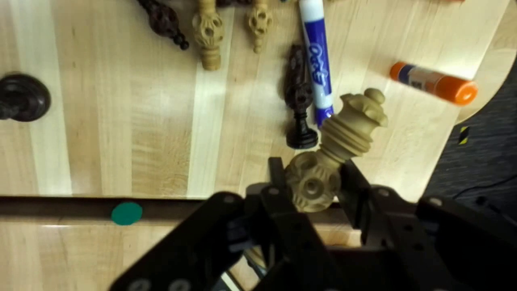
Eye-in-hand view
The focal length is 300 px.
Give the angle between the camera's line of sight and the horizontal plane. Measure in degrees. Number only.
62
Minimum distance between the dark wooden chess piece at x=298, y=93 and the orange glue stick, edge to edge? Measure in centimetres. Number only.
8.5
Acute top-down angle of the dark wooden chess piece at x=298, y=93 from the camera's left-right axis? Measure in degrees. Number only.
86
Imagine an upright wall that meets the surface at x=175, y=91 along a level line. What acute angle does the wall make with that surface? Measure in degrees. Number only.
90
